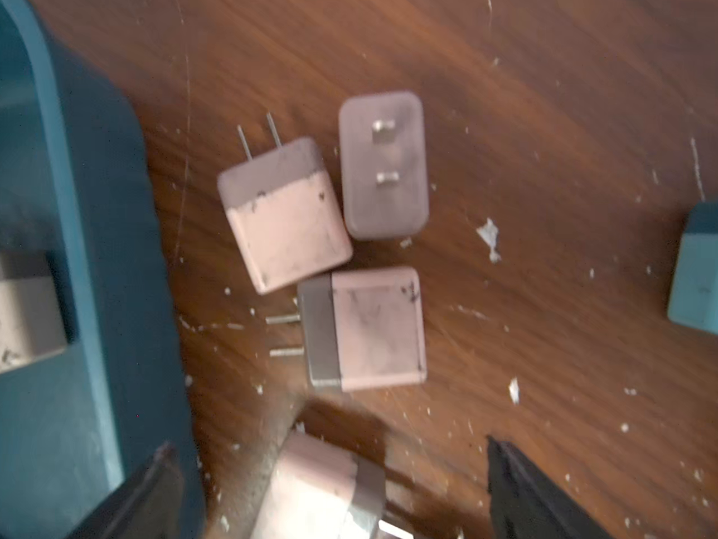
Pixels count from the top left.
Guess how far the point at (707, 311) is from the lens. Give it in cm. Digits only.
14.9
The point at (484, 216) and the point at (33, 42): which of them is farther from the lens?
point at (484, 216)
does the point at (644, 535) sit further than 30 centimeters away from the lens
Write 1 for yes and 0 for no.
0
Range to the point at (530, 221)? Give it in cm. Digits only.
16.5
How far away from the viewer does the point at (192, 30) sit? Give it in cm. Digits only.
15.4
I'm wondering how far the point at (484, 216) is from the point at (644, 535). Give it in cm. Digits only.
13.9
For this image, determine the depth of the point at (480, 65). Give it in cm. Digits only.
16.0
